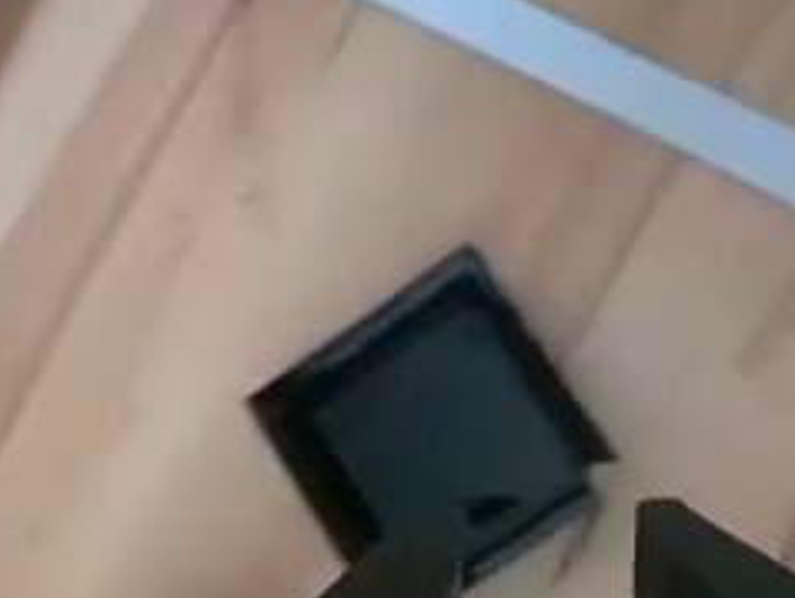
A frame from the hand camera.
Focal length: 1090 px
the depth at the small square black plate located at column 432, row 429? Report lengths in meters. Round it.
0.24 m

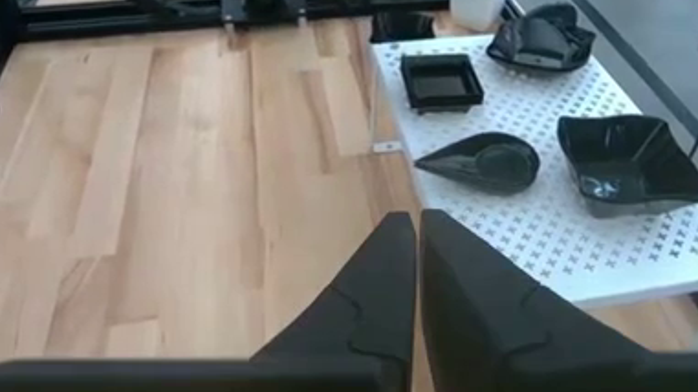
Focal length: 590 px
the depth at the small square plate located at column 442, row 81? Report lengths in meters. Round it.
0.54 m

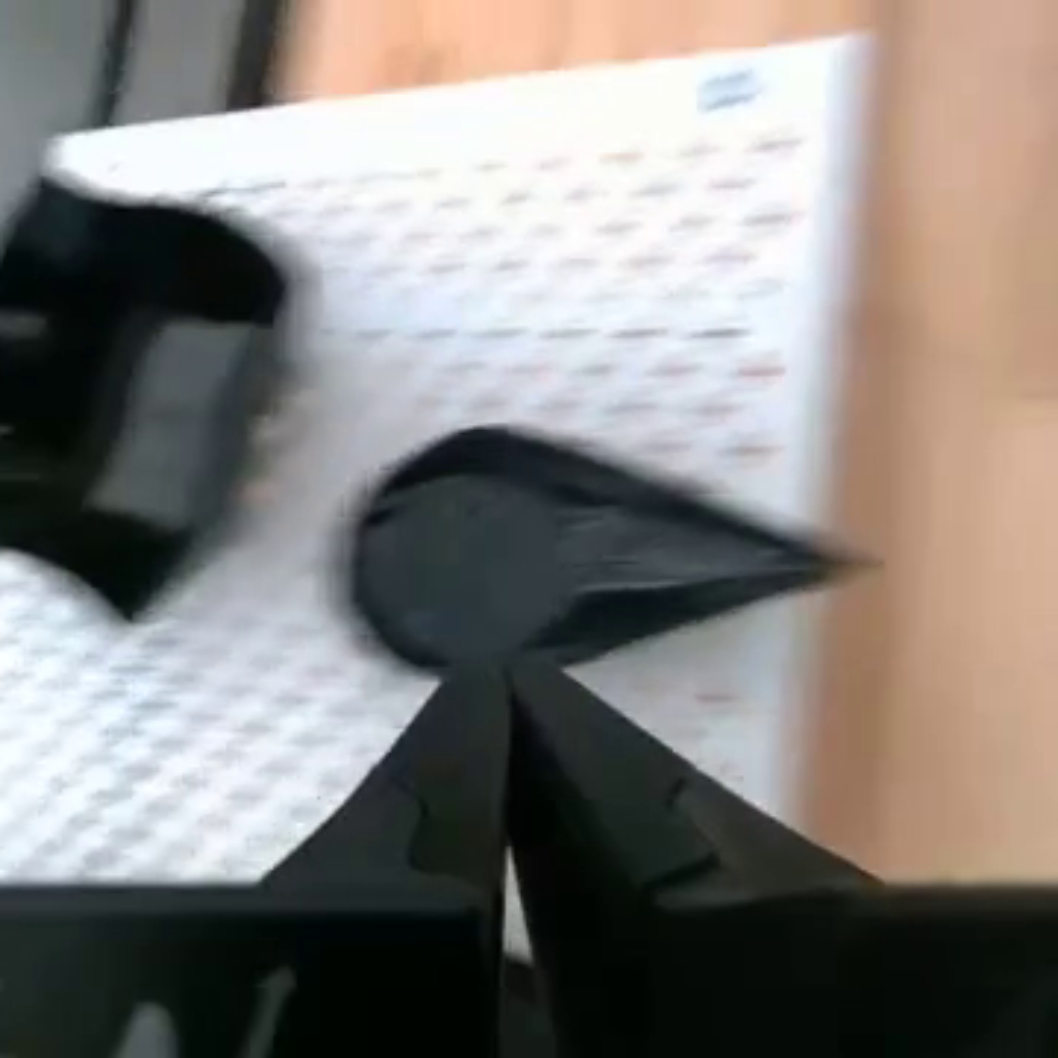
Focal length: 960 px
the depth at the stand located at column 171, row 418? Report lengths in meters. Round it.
0.20 m

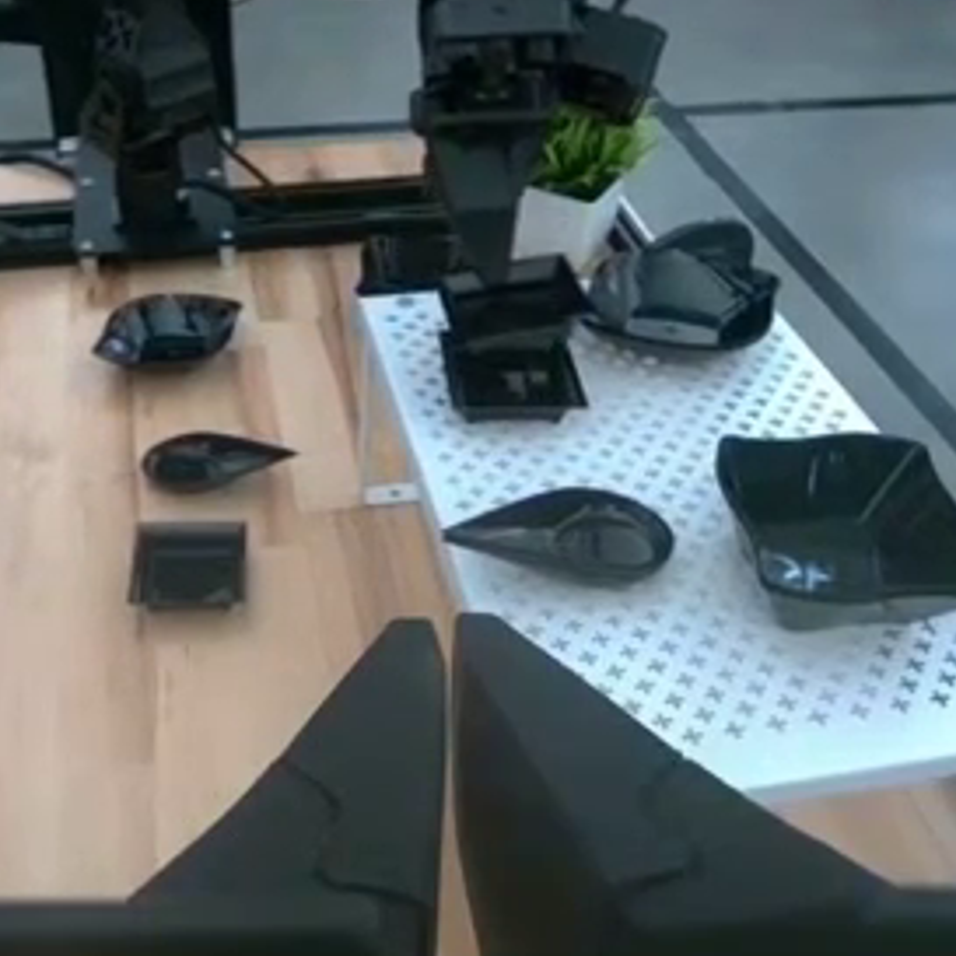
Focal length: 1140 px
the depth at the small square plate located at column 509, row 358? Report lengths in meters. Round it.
0.55 m

